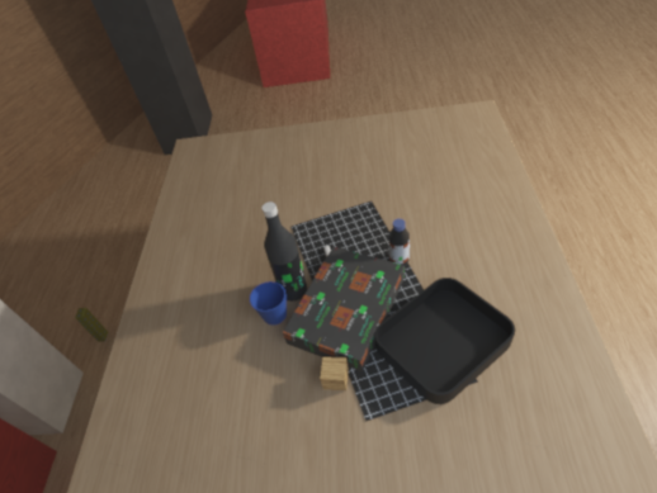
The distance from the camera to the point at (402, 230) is 1.143 m.
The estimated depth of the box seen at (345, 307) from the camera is 1.102 m.
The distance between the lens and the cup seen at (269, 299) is 1.181 m.
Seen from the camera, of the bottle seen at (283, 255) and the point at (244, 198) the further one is the point at (244, 198).
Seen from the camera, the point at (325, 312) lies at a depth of 1.099 m.
